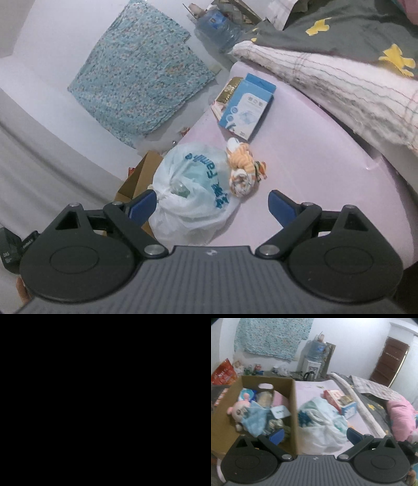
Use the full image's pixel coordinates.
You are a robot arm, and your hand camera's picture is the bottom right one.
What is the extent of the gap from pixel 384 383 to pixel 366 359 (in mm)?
830

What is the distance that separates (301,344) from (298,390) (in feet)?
4.500

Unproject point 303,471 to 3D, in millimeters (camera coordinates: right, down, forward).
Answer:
(-7, 37, 45)

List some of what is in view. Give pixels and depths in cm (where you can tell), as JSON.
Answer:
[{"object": "water dispenser", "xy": [312, 363]}, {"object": "light blue cloth", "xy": [255, 419], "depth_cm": 28.4}, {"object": "cardboard box", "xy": [294, 400], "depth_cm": 32.3}, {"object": "pink pillow", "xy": [401, 418]}, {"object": "brown door", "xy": [388, 361], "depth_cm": 197.4}, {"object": "pink-eared plush doll", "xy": [238, 410], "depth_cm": 25.9}]

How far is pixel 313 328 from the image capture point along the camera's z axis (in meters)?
1.338

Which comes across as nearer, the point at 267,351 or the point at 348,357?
the point at 267,351

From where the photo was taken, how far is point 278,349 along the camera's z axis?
140.2 centimetres

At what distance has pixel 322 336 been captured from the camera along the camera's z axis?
53.96 inches

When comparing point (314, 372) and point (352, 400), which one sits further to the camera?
point (314, 372)

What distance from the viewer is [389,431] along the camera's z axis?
0.509 metres

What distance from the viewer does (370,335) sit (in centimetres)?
165.9

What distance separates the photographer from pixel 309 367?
164.4 centimetres

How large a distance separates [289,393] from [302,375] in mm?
1428

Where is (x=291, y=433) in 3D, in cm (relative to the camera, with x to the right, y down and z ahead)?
(-7.7, 8.9, 28.6)

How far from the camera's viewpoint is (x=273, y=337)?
121.0cm

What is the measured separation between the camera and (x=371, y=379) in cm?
257.8

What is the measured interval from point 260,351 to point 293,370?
78.3cm

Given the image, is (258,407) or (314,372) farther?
(314,372)
